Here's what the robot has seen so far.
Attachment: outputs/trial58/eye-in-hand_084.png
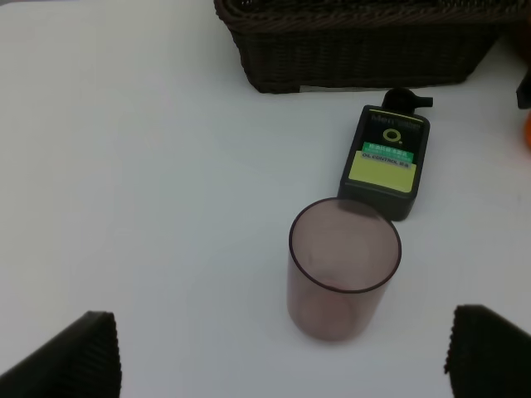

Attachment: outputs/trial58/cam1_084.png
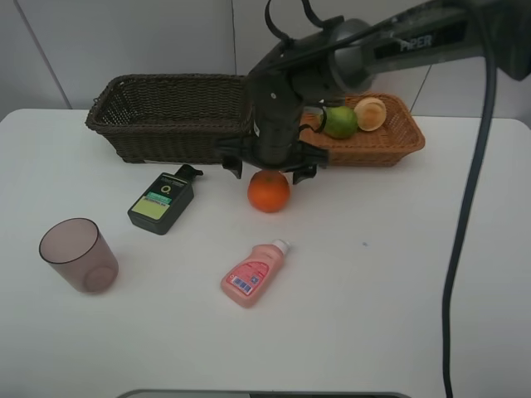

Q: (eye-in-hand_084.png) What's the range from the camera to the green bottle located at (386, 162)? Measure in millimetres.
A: 433 millimetres.
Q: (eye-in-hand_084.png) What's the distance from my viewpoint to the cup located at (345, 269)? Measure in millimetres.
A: 381 millimetres.
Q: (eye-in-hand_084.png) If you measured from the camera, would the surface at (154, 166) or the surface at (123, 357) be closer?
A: The surface at (123, 357).
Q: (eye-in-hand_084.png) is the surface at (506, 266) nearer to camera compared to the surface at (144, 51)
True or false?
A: True.
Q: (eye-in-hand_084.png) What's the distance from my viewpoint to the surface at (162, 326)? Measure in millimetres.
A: 383 millimetres.
